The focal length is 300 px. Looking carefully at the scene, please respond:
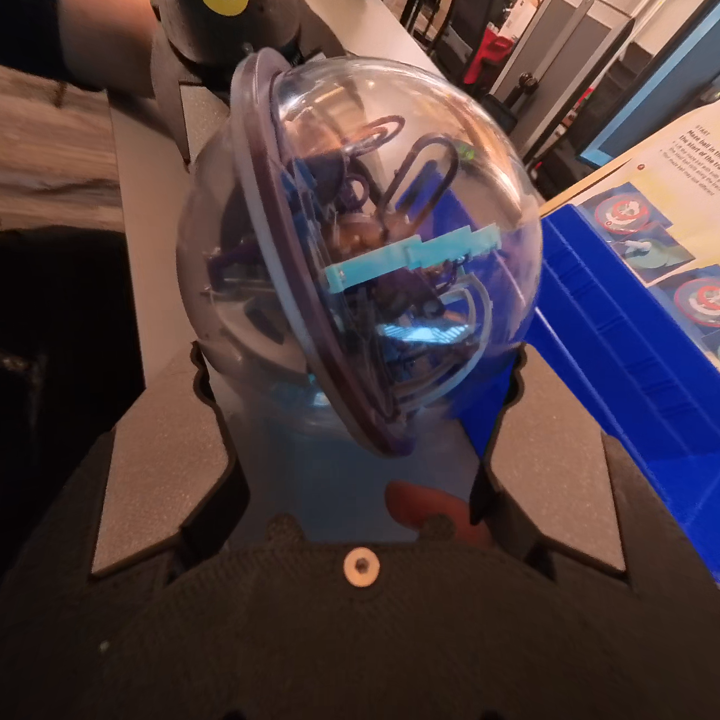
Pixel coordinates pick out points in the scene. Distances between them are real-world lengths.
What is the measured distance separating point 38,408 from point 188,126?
0.769ft

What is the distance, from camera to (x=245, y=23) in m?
0.17

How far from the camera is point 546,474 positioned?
2.74 inches

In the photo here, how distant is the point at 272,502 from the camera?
161mm

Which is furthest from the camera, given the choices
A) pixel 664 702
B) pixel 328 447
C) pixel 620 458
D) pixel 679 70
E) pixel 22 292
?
pixel 679 70

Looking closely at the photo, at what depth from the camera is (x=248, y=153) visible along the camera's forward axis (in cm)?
7.8

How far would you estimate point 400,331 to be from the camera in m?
0.09

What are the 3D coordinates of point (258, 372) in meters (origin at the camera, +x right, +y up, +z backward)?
(-0.033, -0.004, -0.099)

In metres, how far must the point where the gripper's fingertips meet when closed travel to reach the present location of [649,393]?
0.31

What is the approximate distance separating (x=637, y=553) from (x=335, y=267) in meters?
0.09

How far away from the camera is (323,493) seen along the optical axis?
0.17 meters

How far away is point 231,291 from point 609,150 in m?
0.84

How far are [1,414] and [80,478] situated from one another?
0.726ft

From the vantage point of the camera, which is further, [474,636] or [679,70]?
[679,70]

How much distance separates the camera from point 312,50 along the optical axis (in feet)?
0.58

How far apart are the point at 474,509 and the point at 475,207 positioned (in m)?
0.09

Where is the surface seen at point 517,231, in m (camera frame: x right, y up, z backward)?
(0.054, 0.044, -0.104)

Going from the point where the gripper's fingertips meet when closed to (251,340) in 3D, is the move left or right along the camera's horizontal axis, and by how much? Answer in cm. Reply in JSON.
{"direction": "left", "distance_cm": 3.4}

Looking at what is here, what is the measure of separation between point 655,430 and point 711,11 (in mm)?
651

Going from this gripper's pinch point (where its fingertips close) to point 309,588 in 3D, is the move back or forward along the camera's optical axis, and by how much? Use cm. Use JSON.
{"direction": "back", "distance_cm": 10.6}

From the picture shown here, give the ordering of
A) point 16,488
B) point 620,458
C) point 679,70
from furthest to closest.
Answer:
point 679,70
point 16,488
point 620,458

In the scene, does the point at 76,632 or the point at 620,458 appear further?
the point at 620,458

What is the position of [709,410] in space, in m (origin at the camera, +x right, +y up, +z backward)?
(0.299, -0.043, -0.259)

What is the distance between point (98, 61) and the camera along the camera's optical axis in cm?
23.8

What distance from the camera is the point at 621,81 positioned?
5.320 ft

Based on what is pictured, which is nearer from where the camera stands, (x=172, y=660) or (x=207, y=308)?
(x=172, y=660)

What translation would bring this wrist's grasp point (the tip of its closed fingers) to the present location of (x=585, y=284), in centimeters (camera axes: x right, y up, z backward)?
(24.1, 6.6, -16.9)
